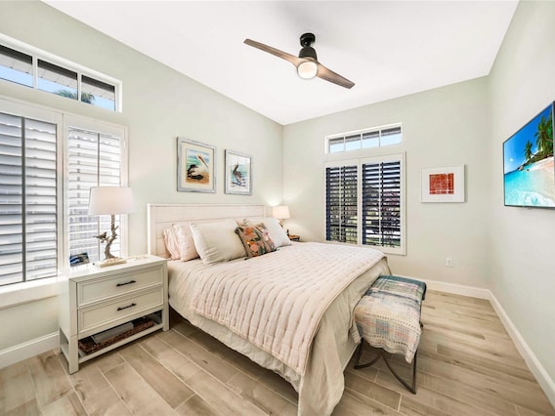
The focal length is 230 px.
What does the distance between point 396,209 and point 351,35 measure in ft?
8.09

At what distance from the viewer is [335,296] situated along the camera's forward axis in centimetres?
149

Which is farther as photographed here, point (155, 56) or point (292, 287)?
point (155, 56)

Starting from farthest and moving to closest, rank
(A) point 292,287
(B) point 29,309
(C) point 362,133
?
(C) point 362,133 → (B) point 29,309 → (A) point 292,287

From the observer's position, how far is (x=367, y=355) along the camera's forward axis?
1.89 m

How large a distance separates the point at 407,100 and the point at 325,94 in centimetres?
129

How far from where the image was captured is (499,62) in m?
2.37

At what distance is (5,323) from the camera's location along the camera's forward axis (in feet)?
6.14

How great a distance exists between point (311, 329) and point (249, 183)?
3128 millimetres

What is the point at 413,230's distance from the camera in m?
3.39

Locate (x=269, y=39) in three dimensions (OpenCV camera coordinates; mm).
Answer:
(-76, -1775, 2379)

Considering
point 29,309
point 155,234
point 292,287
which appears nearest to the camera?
point 292,287

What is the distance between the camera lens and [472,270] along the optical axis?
2969mm

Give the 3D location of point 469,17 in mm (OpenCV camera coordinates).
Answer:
(1780, -1763, 1987)

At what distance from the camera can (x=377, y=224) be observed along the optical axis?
3699 mm

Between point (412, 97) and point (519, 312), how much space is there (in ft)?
9.97

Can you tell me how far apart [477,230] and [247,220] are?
125 inches

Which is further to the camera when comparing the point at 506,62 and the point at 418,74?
the point at 418,74

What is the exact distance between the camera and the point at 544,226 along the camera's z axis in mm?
1432

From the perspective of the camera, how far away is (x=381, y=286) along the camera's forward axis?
205 cm

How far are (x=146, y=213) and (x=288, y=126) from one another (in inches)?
130

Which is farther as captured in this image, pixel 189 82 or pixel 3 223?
pixel 189 82

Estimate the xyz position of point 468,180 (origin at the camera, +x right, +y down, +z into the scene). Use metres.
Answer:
(2.67, -0.39, 2.99)
